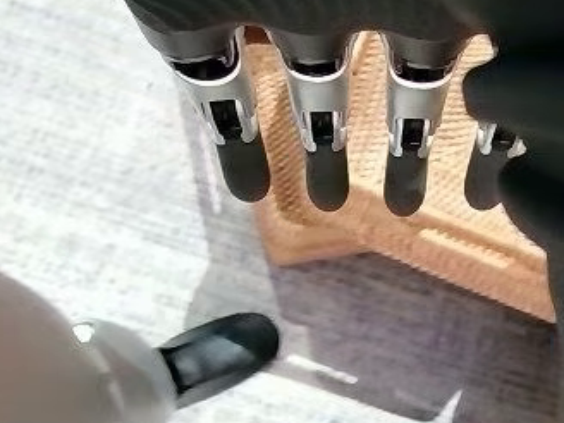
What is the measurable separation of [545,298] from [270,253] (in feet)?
0.909

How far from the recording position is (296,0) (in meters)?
0.089

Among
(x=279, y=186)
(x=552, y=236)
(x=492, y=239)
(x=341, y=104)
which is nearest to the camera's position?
(x=552, y=236)

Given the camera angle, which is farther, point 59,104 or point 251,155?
point 59,104

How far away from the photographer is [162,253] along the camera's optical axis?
57.4 cm

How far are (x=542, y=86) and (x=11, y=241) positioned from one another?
22.82 inches

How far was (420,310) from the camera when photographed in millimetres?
586

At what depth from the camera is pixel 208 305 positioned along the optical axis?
0.562m

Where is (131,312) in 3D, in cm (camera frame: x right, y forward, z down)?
(-14.8, 55.2, 10.2)

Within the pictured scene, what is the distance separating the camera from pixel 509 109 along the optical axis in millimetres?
67

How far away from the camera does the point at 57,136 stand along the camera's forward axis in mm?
604

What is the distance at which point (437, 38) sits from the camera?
0.093 metres

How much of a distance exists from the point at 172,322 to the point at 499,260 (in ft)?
1.080

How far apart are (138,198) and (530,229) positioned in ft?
1.799

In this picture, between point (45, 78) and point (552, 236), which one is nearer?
point (552, 236)

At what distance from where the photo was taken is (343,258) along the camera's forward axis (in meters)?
0.595

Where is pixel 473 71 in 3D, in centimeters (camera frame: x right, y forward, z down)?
(2.5, 7.3, -1.8)

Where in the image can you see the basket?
[446,241]
